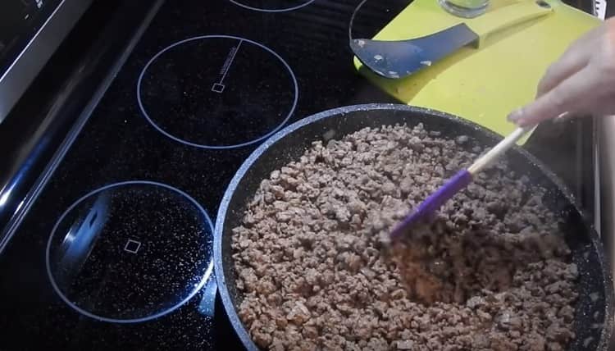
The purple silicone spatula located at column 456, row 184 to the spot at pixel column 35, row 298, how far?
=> The 3D distance between the purple silicone spatula located at column 456, row 184 and the spot at pixel column 35, row 298 comes to 0.440 m.
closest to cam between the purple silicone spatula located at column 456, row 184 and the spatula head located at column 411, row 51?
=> Looking at the purple silicone spatula located at column 456, row 184 and the spatula head located at column 411, row 51, what sits nearer the lens is the purple silicone spatula.
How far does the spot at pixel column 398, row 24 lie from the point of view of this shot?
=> From where the picture was taken, the spot at pixel column 398, row 24 is about 1.378 m away.
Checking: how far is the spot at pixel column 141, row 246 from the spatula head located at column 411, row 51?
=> The Euclidean distance from the spot at pixel column 141, row 246 to the spatula head located at column 411, row 51 measures 0.420 m.
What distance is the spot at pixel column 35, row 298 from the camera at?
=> Looking through the camera, the spot at pixel column 35, row 298 is about 1.099 m away.
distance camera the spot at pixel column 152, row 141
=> The spot at pixel column 152, row 141 has a depth from the camera of 1.234 m.
